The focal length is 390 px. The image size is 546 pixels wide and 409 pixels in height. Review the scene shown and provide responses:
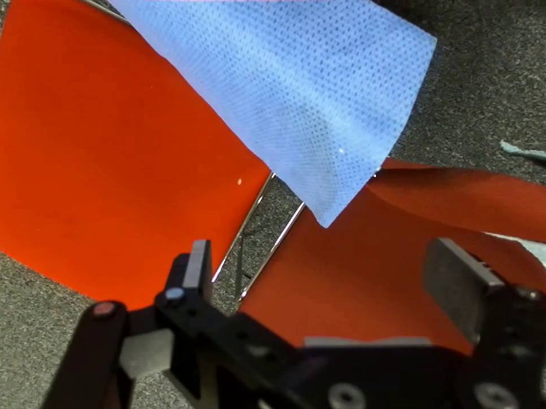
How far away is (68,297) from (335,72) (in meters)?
1.225

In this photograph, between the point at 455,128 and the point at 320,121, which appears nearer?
the point at 320,121

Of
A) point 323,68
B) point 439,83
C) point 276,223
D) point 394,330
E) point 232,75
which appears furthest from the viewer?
point 276,223

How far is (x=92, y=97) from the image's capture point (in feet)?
1.775

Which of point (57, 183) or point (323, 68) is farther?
point (57, 183)

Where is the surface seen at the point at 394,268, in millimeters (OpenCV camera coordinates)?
(184, 98, 612)

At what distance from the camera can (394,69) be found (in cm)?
21.9

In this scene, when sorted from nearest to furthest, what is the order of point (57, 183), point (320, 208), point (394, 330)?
point (320, 208)
point (57, 183)
point (394, 330)

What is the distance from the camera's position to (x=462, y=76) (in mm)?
931

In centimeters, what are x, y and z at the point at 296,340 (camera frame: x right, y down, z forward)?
(3.8, 22.4, 64.5)

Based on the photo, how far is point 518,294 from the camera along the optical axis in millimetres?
112

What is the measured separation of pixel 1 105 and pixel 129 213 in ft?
0.789

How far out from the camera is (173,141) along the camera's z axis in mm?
558

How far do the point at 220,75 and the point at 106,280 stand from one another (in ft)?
1.636

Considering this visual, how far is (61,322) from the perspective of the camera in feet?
3.946

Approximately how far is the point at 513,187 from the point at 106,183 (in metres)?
0.518

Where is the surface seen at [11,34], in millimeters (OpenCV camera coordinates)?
(-363, -236, 510)

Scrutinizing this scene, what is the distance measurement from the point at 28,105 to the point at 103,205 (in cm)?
17.9

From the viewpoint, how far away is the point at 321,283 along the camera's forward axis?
615 mm

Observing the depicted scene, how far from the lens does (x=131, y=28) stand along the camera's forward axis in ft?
1.755

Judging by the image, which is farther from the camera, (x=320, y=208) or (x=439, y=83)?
(x=439, y=83)

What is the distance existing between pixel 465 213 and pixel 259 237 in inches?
33.02

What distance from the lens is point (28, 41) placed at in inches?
20.29
